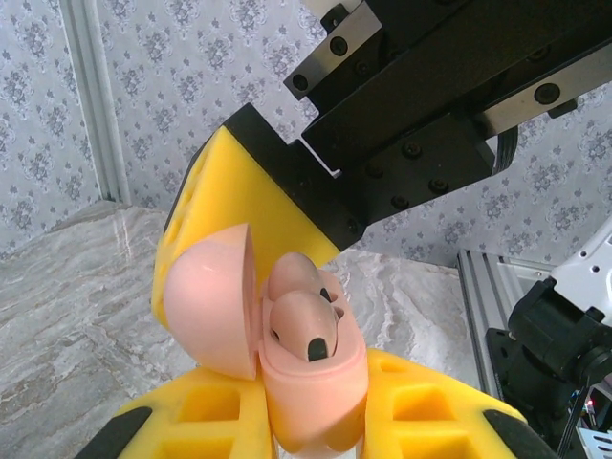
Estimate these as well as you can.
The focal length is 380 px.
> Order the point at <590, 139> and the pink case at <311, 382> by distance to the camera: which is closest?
pink case at <311, 382>
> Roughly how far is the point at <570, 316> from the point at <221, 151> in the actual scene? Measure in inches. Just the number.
14.6
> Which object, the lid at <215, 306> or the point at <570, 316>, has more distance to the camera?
point at <570, 316>
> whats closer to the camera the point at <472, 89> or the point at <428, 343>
point at <472, 89>
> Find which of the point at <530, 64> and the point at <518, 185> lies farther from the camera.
point at <518, 185>
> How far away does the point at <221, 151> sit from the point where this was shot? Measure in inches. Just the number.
4.4
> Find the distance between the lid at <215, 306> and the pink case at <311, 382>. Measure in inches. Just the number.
0.8
